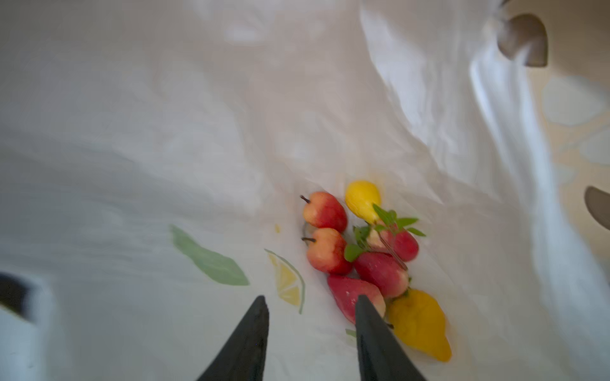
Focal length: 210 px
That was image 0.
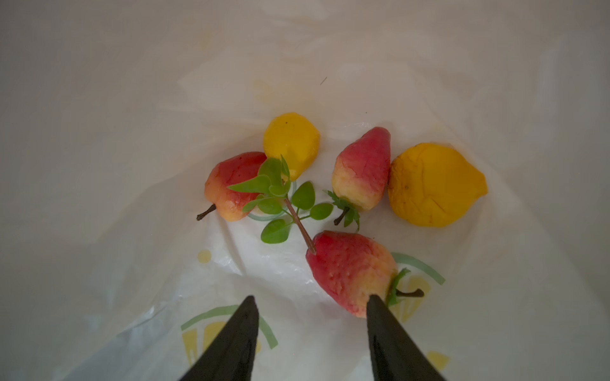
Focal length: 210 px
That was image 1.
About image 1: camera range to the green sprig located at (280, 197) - 19.5 centimetres
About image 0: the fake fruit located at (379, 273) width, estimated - 4.3 centimetres
